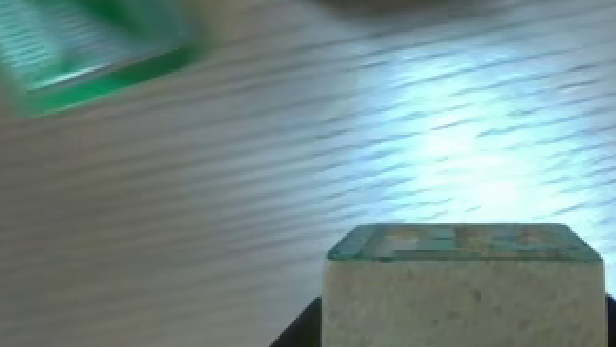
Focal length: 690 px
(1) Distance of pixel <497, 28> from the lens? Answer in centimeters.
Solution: 12 cm.
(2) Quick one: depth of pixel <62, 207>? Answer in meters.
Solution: 0.16 m.
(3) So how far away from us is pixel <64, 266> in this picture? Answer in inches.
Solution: 7 in.
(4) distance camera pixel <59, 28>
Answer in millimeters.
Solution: 100 mm.
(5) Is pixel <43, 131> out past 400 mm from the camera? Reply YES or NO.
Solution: NO.
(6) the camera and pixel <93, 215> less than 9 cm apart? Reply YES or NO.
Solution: NO.
